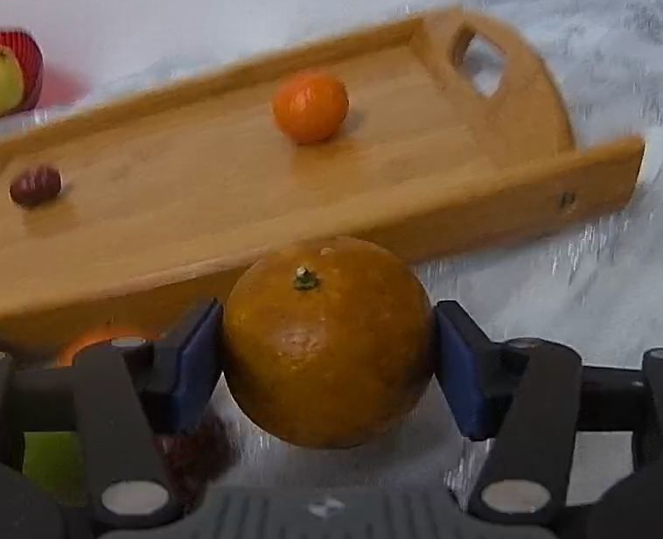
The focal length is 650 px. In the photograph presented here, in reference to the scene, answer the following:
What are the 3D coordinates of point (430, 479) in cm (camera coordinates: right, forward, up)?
(2.5, 15.8, -5.4)

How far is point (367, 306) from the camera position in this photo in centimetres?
11.8

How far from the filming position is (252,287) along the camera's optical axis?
12.6 cm

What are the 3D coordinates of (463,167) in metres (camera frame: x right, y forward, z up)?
(0.053, 0.256, 0.040)

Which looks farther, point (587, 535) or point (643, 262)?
point (643, 262)

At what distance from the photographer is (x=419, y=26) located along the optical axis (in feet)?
1.34

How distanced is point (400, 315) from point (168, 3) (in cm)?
69.1

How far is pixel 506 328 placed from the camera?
0.19 meters

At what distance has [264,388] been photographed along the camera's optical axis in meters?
0.12

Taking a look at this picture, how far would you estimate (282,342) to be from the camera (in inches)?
4.60

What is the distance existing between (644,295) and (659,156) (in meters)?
0.08

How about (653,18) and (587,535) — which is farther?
(653,18)

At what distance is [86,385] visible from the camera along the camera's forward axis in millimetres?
86

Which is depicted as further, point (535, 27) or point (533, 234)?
point (535, 27)

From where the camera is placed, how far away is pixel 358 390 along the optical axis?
116 mm

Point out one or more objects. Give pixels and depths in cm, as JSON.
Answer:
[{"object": "large orange", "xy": [328, 353], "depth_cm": 11.5}]

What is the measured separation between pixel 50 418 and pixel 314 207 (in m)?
0.18

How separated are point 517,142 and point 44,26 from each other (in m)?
0.67
